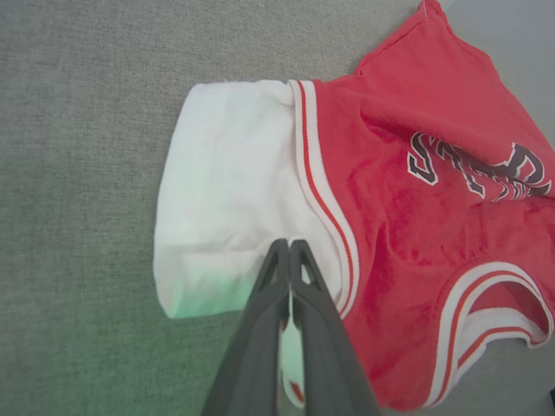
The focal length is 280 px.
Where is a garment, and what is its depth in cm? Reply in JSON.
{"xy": [391, 163], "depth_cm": 17.0}
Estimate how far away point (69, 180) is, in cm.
11.5
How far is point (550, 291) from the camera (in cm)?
22.0
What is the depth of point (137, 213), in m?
0.120
